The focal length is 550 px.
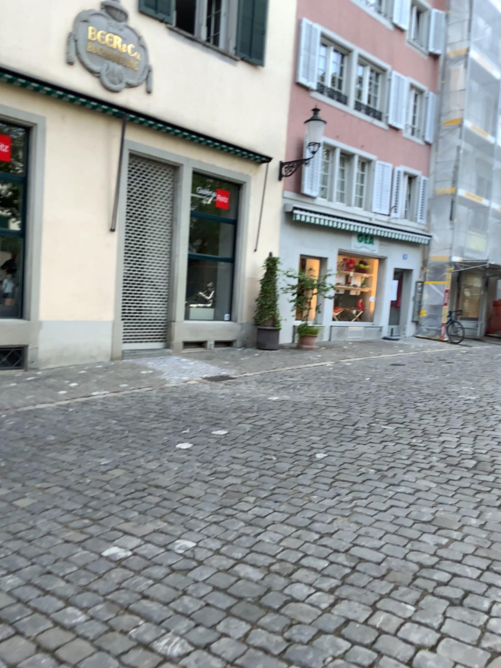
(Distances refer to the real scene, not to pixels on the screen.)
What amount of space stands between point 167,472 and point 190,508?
0.77m

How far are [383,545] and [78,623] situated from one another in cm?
157

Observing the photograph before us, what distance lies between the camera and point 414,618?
7.51 ft

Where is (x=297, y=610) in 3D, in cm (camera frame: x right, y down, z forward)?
(20, 119, 236)

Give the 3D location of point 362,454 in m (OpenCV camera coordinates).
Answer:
(0.93, 1.02, 4.60)

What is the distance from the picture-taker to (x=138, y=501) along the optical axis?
3650 mm

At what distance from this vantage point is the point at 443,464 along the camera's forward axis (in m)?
4.31

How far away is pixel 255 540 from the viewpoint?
9.94 feet

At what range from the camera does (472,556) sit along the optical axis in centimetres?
283

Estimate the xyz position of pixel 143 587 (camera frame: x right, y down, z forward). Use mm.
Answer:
(-504, 1189, 2574)

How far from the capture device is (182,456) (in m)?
4.65

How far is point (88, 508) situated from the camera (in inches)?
139

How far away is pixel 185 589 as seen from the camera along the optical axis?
2543 mm

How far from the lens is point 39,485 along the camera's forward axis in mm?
3943
